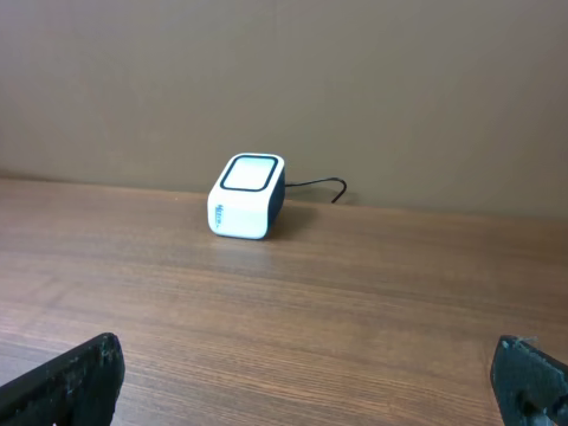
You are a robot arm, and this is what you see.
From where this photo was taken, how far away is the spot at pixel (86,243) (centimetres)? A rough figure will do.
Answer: 55 cm
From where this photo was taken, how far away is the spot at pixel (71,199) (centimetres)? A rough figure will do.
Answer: 71 cm
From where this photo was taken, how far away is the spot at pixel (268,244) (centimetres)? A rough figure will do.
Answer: 52 cm
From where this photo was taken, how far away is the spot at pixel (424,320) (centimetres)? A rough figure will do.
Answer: 37 cm
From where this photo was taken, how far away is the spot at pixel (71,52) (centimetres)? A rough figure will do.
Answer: 68 cm
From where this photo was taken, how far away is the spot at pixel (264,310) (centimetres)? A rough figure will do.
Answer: 40 cm
